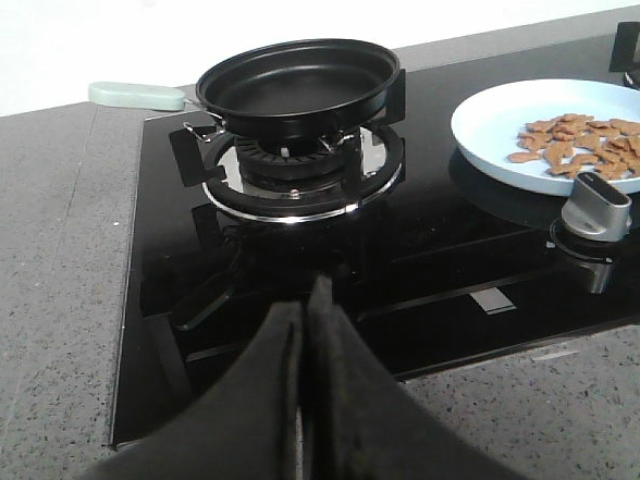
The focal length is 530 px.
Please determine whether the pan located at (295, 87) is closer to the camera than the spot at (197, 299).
nope
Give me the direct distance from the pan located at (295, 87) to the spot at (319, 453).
43.0 cm
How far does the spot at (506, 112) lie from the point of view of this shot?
50.2 cm
